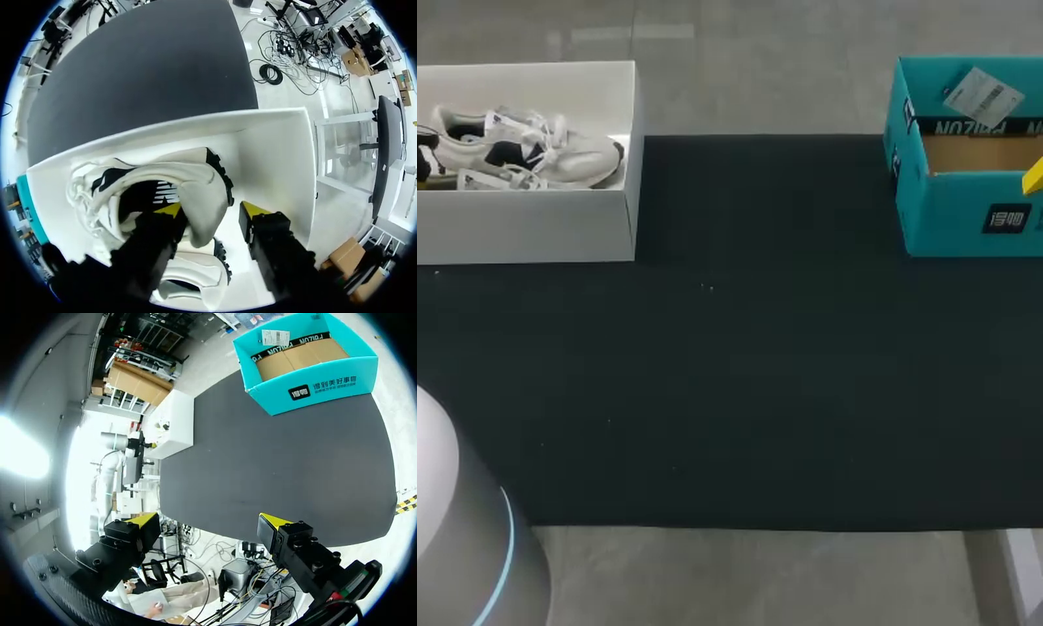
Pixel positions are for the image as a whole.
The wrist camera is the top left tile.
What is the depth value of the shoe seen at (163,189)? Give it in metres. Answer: About 0.154 m.
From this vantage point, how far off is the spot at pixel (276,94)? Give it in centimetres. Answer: About 93.3 cm.
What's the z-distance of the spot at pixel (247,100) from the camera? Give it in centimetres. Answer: About 18.8 cm.
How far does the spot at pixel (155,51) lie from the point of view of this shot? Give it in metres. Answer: About 0.177 m.
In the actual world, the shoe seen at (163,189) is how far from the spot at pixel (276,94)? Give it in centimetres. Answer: About 109.2 cm.
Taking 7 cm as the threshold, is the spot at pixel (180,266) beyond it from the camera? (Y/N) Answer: Y.
